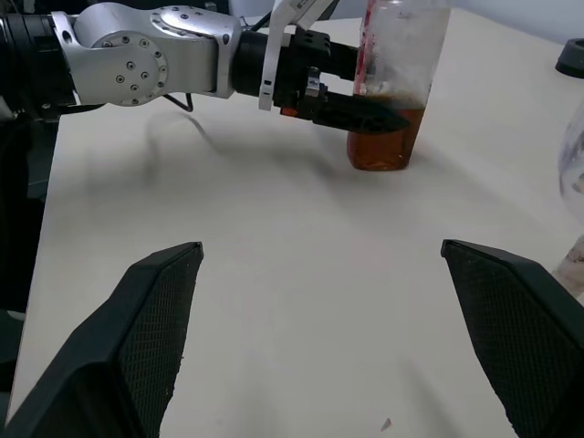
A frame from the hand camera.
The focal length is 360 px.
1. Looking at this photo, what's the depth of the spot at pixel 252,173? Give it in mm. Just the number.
333
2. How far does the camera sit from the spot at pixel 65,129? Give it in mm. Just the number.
393
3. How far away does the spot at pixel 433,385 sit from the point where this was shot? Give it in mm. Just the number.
186
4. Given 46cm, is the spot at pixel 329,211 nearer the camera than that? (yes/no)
yes
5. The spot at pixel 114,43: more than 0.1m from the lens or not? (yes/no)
yes
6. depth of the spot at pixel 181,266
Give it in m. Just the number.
0.086
